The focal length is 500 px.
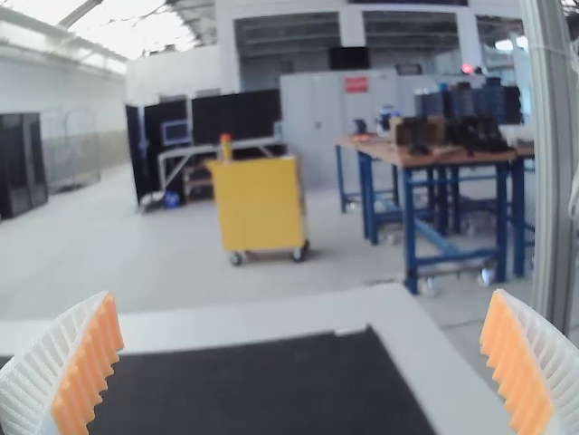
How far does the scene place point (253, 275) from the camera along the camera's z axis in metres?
4.07

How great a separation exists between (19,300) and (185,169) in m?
3.47

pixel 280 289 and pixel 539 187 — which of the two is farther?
pixel 280 289

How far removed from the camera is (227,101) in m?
5.88

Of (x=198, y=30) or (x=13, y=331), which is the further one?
(x=198, y=30)

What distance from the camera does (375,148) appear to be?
3.28 m

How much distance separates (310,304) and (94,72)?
7.21 metres

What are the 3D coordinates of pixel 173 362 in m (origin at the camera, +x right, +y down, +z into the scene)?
(-0.246, 0.267, 0.943)

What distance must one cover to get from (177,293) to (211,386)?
304.6 centimetres

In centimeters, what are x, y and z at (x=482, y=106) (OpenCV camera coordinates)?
(120.8, -79.0, 294.7)

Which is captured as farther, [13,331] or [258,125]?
[258,125]

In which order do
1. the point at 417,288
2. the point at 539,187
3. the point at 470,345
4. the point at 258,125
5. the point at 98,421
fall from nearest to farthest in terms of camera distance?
1. the point at 98,421
2. the point at 539,187
3. the point at 470,345
4. the point at 417,288
5. the point at 258,125

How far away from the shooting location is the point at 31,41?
5543 mm

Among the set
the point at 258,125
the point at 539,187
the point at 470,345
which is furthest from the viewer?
the point at 258,125

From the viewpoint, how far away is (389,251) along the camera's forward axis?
173.65 inches

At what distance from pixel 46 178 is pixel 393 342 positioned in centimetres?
697.6

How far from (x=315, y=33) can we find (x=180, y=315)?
5943 millimetres

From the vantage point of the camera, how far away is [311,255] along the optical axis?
4.53 metres

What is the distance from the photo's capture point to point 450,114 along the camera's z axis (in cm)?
331.1

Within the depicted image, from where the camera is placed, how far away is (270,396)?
0.79 meters

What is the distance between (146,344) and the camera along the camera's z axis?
3.430 ft

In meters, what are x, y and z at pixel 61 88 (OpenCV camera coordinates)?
(-3.538, -2.106, 6.440)

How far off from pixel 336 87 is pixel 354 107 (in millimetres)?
323
